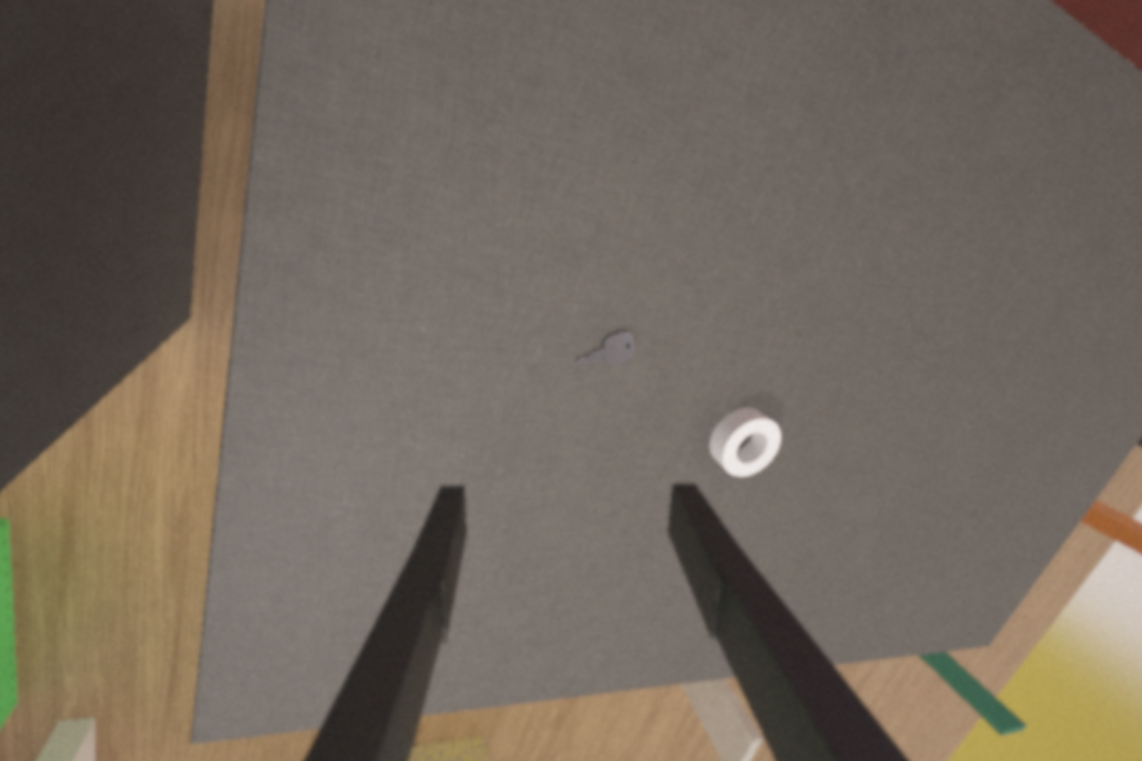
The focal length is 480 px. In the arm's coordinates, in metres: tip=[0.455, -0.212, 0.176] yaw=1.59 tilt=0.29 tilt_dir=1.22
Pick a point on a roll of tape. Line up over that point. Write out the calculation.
Roll of tape: at (753, 449)
Spot straight below the gripper: (470, 310)
Offset right in the image ≈ 0.245 m
Offset up in the image ≈ -0.148 m
Image right, in the arm's axes = (cos(yaw), sin(yaw)) = (cos(1.59), sin(1.59)) = (-0.019, 1.000)
Image up, in the arm's axes = (-sin(yaw), cos(yaw)) = (-1.000, -0.019)
Move = offset right × image right + offset up × image up = 0.245 × (-0.019, 1.000) + (-0.148) × (-1.000, -0.019) = (0.143, 0.248) m
Goal = tip + move = (0.455, -0.212) + (0.143, 0.248) = (0.598, 0.036) m
Length of the move = √(0.143² + 0.248²) = 0.286 m
Lined up to begin with (within 0.02 m)? 0.286 ≥ 0.02, so no
